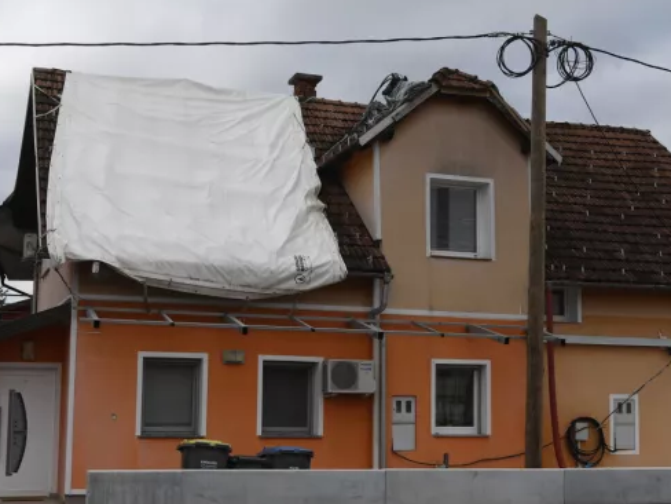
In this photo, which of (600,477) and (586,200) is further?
(586,200)

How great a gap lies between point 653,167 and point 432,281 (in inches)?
294

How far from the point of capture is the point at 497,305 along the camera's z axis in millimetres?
20448

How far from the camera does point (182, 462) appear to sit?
52.3 feet

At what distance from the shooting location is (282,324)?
1884cm

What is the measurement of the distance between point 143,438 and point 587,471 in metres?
6.72

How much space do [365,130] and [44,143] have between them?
18.0 ft

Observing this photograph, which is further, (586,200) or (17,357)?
(586,200)

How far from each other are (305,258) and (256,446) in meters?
3.15

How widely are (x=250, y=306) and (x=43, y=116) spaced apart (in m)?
4.92

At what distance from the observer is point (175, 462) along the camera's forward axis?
17.9 metres

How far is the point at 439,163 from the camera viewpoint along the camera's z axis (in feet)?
67.0

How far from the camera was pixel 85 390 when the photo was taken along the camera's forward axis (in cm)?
1735

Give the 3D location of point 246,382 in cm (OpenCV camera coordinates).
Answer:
(-143, 210, 1851)

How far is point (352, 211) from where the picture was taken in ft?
67.1

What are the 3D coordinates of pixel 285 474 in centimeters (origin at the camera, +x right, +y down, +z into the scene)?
(-67, 294, 1518)

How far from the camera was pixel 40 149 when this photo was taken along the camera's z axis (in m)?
19.0

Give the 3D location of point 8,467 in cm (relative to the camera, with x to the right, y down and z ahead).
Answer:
(-517, 341, 1798)

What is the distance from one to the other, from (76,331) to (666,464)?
1104cm

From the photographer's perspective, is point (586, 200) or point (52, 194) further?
point (586, 200)

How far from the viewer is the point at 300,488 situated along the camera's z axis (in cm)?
1525
